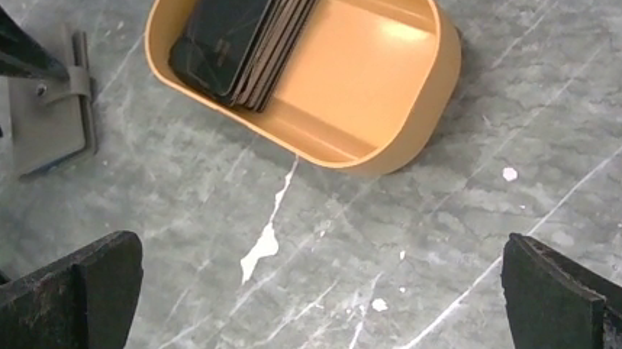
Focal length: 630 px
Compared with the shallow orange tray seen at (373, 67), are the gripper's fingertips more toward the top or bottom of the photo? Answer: Bottom.
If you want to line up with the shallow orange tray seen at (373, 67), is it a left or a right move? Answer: Right.
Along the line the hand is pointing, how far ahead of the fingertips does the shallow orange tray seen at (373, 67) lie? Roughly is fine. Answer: 19 cm.
